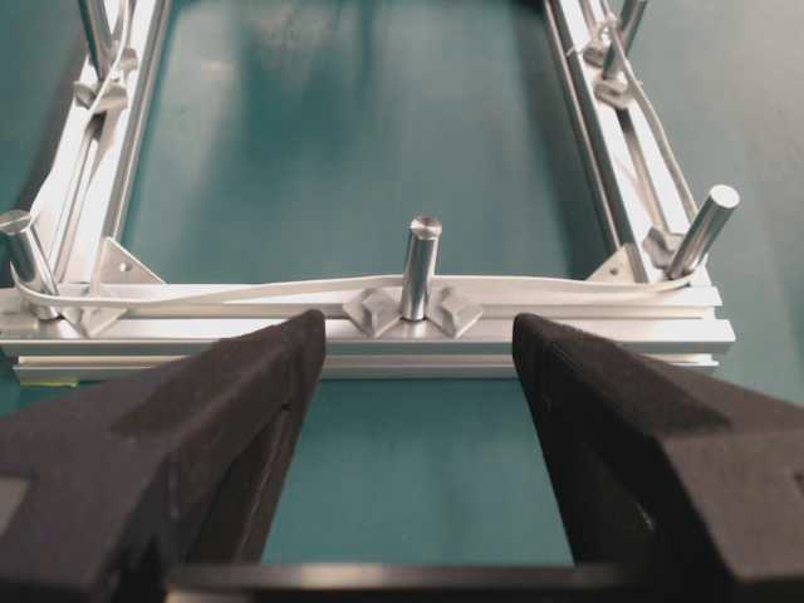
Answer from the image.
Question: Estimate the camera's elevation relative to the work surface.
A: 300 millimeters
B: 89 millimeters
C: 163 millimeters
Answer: A

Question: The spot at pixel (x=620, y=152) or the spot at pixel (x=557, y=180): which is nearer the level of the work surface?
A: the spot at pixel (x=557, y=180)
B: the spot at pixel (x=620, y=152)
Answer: A

